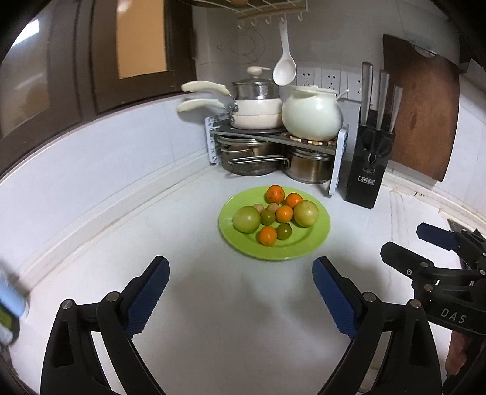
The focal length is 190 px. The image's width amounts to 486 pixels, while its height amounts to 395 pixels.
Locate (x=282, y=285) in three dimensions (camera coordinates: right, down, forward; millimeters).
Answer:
(61, 117, 255)

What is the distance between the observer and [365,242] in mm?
303

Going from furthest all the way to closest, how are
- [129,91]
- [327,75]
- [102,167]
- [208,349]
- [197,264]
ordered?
[327,75], [129,91], [102,167], [197,264], [208,349]

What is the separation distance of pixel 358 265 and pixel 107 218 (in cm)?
54.6

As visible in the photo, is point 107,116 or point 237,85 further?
point 237,85

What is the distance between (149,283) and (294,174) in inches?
18.84

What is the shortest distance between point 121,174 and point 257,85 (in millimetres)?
421

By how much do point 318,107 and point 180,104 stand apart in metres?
0.346

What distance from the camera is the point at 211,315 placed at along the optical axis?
0.726ft

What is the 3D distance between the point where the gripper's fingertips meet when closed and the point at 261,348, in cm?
15.0

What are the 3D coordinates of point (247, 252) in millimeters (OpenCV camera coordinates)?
(10, 73, 289)

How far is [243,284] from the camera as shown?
10.31 inches

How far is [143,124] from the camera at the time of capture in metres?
0.392

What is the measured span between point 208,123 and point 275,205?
1.100ft

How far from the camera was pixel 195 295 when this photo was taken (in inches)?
9.76

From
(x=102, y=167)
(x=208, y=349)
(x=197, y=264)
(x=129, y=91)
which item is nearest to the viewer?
(x=208, y=349)

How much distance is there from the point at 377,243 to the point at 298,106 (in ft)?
1.090

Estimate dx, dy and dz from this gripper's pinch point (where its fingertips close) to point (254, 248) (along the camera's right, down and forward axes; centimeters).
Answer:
(2.3, 3.4, 17.1)

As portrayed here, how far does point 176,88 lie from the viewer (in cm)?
48.3

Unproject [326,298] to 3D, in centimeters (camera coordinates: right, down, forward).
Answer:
(4.7, 5.0, 8.6)

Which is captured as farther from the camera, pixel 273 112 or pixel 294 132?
pixel 273 112

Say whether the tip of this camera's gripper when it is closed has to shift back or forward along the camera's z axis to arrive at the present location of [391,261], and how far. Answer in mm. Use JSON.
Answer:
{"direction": "back", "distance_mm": 24}

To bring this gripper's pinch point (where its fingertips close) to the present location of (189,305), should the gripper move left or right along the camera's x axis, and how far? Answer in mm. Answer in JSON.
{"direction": "left", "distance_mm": 73}

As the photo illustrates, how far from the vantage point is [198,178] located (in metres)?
0.554

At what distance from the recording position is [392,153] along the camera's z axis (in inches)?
15.58

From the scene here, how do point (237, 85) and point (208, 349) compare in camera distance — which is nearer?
point (208, 349)

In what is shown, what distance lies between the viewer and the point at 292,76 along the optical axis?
0.389m
